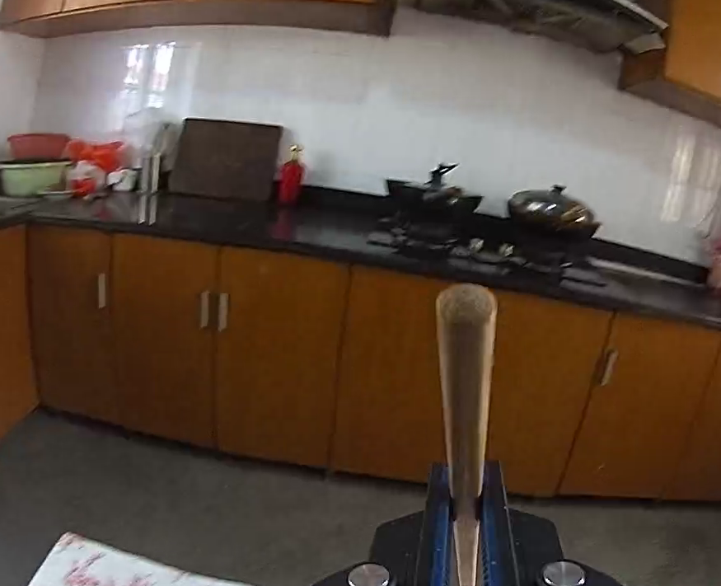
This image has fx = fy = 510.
**Need depth of pixel (84,546) from the camera.**
0.4 meters from the camera.

**Guess how far pixel (508,115) is from the lens.**
The camera is 1.8 meters from pixel (508,115).

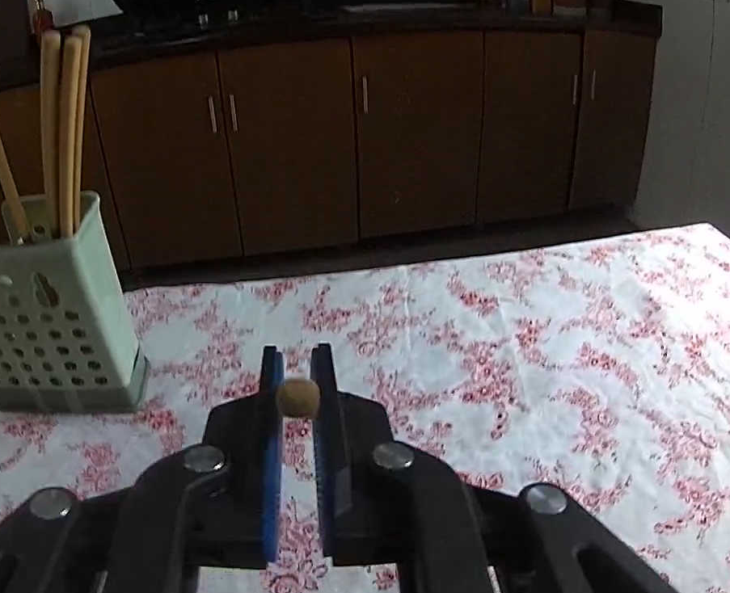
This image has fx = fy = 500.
**Need depth of pixel (702,313) from the camera.**
0.4 meters from the camera.

**Guess how far pixel (619,342) is from the lens.**
The camera is 0.4 meters from pixel (619,342).

